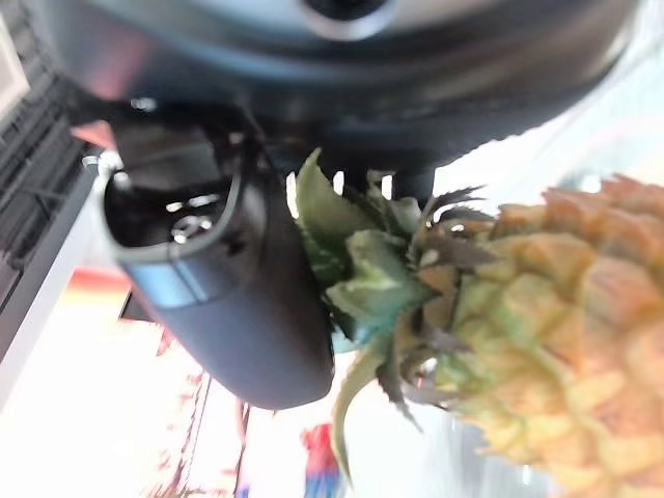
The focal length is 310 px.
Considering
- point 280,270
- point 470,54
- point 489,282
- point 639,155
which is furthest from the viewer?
point 639,155

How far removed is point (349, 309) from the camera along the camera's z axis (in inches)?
3.40

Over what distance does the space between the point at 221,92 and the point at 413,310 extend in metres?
0.070

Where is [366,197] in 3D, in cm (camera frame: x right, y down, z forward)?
(1.1, -1.8, 9.1)

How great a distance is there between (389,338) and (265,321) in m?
0.040

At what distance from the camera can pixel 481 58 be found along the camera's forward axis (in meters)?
0.048

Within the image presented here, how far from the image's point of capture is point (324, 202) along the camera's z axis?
81 millimetres

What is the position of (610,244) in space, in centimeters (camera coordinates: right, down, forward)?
(7.6, -0.4, 8.2)

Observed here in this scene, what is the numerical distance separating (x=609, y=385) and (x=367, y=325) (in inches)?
2.28

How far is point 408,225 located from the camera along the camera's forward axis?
0.305ft

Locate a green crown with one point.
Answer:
[363, 270]

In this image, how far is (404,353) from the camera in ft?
0.295

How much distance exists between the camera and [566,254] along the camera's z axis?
8.4 centimetres

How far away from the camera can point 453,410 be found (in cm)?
9.2

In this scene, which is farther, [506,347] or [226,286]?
[506,347]

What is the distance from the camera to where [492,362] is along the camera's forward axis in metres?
0.085

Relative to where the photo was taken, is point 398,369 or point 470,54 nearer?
point 470,54

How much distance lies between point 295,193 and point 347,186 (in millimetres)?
20
